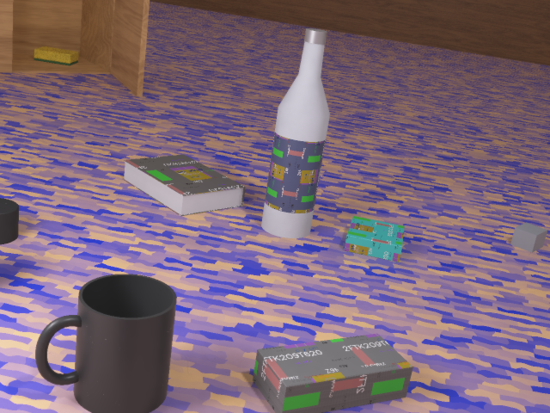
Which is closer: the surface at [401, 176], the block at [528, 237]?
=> the block at [528, 237]
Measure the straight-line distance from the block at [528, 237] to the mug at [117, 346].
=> ~77.8 cm
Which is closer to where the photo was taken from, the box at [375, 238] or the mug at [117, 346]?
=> the mug
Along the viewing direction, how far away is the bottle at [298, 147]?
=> ~102.5 cm
